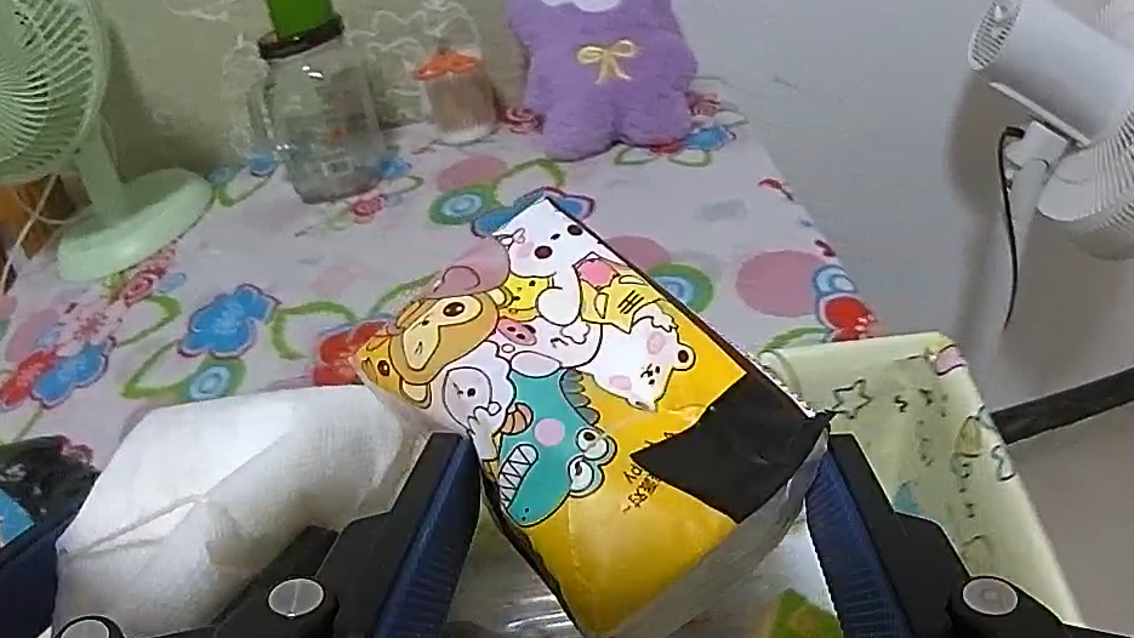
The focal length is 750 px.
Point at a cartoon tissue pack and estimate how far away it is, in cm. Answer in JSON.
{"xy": [644, 462], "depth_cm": 10.6}
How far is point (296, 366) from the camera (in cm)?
40.6
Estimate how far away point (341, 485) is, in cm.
12.6
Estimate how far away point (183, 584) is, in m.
0.096
